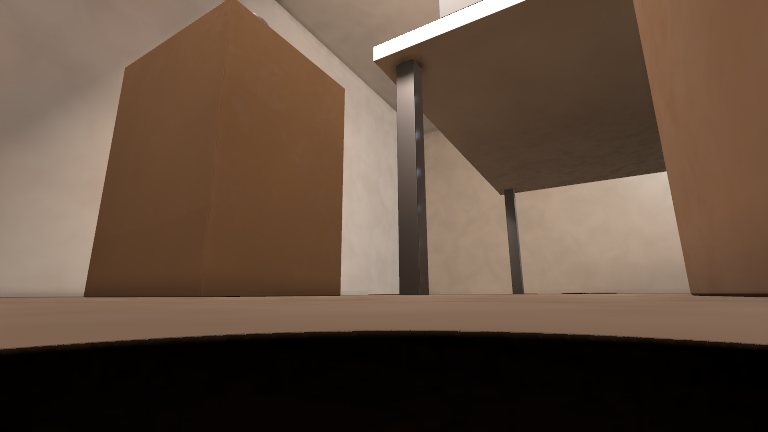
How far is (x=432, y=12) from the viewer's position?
3.250 metres

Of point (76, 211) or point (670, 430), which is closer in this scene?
point (670, 430)

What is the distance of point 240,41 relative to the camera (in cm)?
55.7

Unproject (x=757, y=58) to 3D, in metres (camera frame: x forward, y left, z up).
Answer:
(0.120, -0.129, 0.055)

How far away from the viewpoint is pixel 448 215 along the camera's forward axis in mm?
5217

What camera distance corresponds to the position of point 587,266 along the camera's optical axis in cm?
418.1

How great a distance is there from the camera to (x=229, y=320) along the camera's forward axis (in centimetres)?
2.7

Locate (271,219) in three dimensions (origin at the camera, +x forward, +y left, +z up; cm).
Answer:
(56.9, 18.5, -0.6)

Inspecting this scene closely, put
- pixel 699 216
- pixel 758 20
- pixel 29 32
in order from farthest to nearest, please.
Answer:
pixel 29 32
pixel 699 216
pixel 758 20

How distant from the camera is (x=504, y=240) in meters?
4.732

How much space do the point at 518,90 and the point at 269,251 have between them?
1.040m

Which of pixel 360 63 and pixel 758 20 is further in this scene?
pixel 360 63

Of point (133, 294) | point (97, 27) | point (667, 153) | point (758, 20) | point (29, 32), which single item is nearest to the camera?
point (758, 20)

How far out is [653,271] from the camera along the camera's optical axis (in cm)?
385.2

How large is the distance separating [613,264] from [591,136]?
318.5 centimetres

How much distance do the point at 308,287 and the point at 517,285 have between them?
1866 millimetres

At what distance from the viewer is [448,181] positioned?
5.322m

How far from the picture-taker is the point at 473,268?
487.6 centimetres

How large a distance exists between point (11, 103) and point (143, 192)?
166.8 cm

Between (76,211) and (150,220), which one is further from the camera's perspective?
(76,211)

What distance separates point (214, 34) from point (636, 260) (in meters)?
4.695

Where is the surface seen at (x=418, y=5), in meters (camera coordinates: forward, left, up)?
(3.170, -0.316, 1.925)

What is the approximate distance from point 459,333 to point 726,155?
37.0 centimetres
